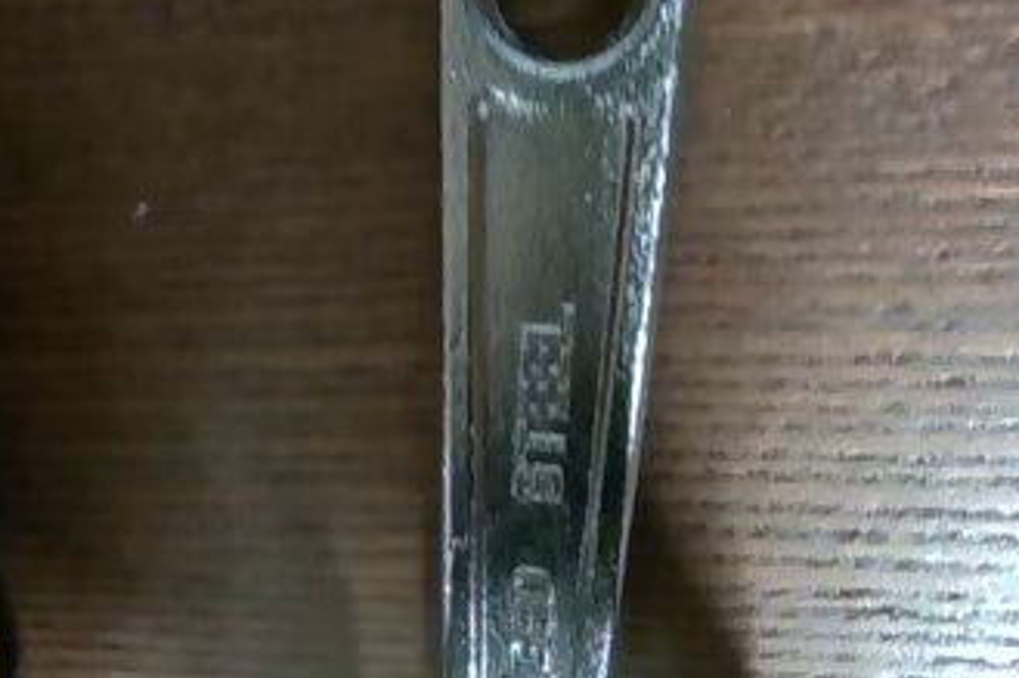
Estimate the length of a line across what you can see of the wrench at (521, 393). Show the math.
Physical size ≈ 1.7 cm
Endpoints: (443, 391), (644, 397)
Size in pixels = √((644 − 443)² + (397 − 391)²) = 201 px
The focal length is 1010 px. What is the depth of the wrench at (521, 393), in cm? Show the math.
Depth = focal length × physical size ÷ size in pixels = 1010 × 1.7 ÷ 201 = 8.5 cm
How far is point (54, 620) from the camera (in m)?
0.103
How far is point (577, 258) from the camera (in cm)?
8.2
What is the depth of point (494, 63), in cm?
7.7
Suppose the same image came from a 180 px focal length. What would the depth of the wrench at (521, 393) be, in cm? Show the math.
Depth = focal length × physical size ÷ size in pixels = 180 × 1.7 ÷ 201 = 1.5 cm
